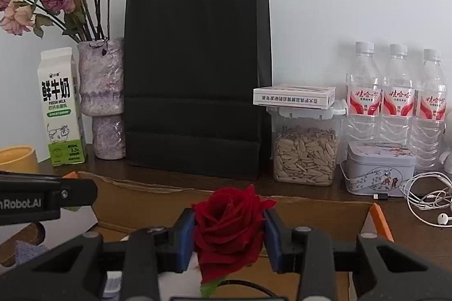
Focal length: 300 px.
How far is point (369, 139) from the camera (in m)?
0.47
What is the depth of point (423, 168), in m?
0.45
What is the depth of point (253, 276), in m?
0.26
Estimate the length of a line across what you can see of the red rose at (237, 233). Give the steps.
Physical size ≈ 3.8 cm
Edges: (229, 187), (243, 266)
Size in pixels = √((243 − 229)² + (266 − 187)²) = 80 px
